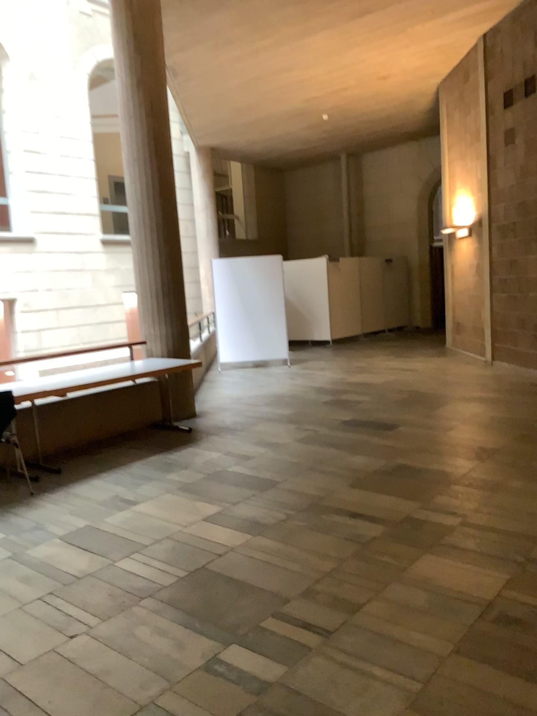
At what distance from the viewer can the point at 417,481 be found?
4.20 meters

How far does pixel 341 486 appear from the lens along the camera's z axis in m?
4.21

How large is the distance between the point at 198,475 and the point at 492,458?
225 centimetres

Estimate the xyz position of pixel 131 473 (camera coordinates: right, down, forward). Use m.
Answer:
(-1.11, 0.94, 4.82)

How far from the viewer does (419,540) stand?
3.28 meters

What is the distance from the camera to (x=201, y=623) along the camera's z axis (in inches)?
102

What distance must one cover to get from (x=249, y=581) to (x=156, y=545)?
2.40ft

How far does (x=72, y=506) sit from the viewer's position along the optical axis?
13.5 feet

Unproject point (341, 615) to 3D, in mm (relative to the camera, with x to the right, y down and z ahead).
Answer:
(310, 1122, 2590)

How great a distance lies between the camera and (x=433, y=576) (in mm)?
2863

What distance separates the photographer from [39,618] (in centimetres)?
274

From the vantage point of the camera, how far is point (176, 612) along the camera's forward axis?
270 centimetres

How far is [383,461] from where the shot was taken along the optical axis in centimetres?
468

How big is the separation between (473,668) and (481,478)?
2.10m

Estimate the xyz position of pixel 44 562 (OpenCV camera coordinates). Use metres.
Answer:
(-1.24, 1.14, 3.31)

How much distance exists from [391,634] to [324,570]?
62cm
